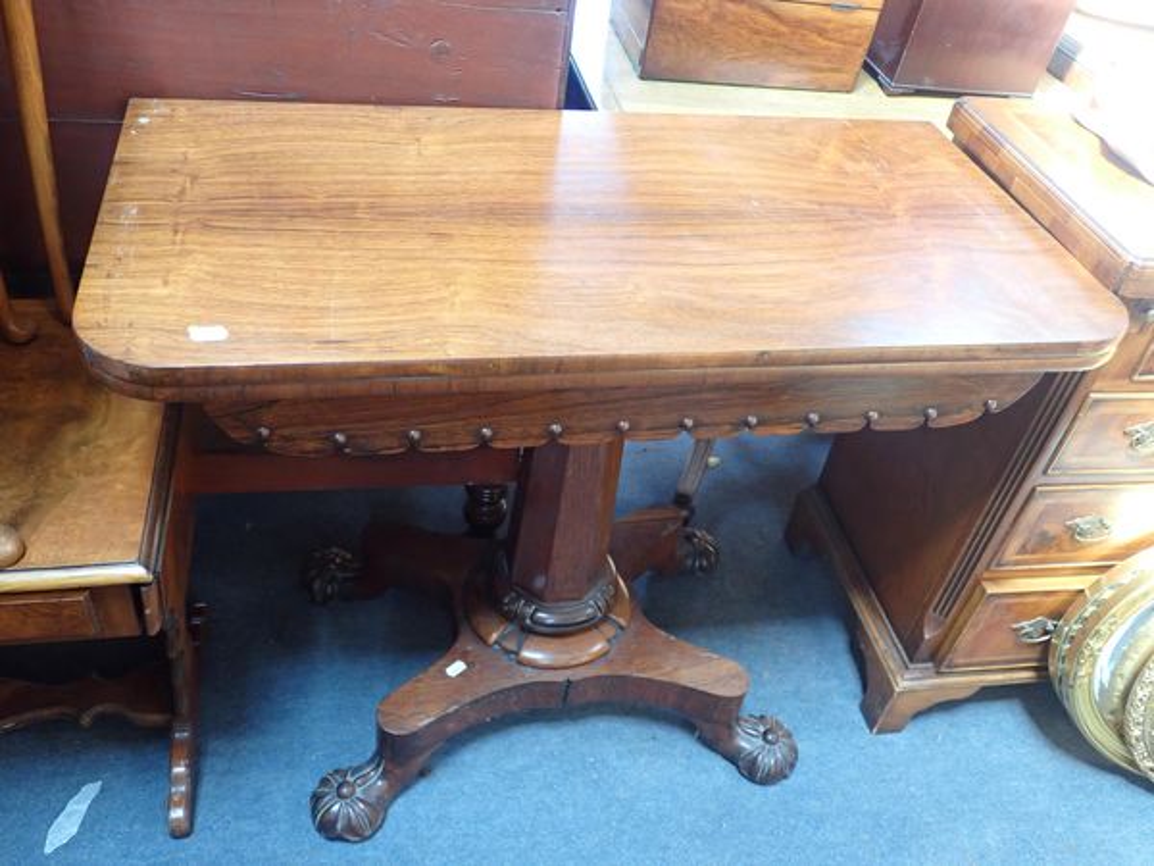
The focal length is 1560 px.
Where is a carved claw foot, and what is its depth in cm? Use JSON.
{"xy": [351, 801], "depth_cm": 166.4}
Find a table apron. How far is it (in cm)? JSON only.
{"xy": [616, 414], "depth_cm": 136.9}
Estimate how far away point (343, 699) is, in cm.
180.7
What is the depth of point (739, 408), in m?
1.391
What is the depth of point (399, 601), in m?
1.941
